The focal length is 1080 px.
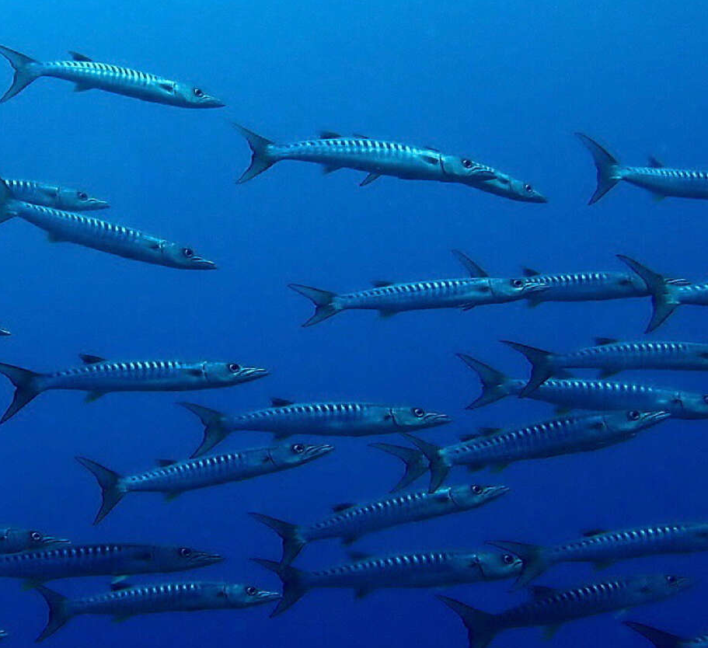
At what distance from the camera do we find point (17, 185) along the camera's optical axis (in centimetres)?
857

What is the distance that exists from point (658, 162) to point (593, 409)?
2.75 metres

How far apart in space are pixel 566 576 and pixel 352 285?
80.4 ft

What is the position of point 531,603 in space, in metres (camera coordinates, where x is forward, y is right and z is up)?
(7.31, 1.22, -1.91)

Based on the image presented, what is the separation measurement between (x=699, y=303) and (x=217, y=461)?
12.1 feet

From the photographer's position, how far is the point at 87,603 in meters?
8.29

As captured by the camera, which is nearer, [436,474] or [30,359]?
[436,474]

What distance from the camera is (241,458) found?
25.7 feet

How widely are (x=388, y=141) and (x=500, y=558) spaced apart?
3.18 m

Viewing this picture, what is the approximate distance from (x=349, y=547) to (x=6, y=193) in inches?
152

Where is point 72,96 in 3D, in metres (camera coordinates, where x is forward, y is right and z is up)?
(37.34, -9.55, 7.71)

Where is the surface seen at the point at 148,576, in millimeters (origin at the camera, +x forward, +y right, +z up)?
(8652, -1633, -2016)

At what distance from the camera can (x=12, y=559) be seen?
25.9ft

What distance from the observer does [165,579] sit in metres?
8.39

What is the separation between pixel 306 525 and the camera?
812 centimetres

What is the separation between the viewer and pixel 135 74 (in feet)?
27.0

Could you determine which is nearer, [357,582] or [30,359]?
[357,582]

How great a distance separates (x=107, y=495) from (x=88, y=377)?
38.1 inches

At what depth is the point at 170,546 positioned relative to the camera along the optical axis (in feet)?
25.5

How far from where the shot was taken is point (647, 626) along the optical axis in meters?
7.04
